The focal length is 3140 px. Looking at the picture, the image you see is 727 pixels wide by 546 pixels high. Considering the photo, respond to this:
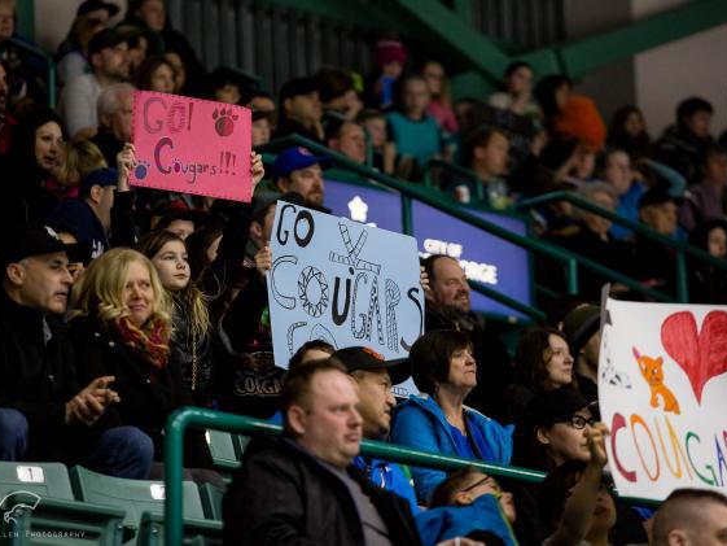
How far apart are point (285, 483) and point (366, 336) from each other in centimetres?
474

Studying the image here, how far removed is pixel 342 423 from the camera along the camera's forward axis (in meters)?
9.72

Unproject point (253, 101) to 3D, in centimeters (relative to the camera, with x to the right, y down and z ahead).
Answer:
(-70, -109, 1994)

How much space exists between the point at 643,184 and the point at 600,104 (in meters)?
4.03

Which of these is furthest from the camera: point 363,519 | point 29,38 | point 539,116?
point 539,116

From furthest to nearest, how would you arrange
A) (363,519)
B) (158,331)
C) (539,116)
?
(539,116), (158,331), (363,519)

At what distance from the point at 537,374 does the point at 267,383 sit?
1.63 m

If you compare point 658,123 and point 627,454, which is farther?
point 658,123

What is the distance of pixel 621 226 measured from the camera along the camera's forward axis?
21.9 metres

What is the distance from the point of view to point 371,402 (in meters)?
11.8

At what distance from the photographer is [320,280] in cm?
1397

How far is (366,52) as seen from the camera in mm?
27461

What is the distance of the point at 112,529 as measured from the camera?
10.7m

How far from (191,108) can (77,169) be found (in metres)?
2.21

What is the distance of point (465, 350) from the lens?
42.9 feet

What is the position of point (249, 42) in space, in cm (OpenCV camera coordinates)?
(-92, -187, 2549)

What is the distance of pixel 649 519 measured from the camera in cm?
1213

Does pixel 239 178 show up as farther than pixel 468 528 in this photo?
Yes

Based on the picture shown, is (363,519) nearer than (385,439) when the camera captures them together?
Yes

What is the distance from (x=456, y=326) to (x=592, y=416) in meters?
2.86

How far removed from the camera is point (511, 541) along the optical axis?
33.1 feet

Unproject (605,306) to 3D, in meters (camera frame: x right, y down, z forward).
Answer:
(0.89, 0.12, 11.57)

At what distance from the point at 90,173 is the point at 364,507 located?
20.4 ft
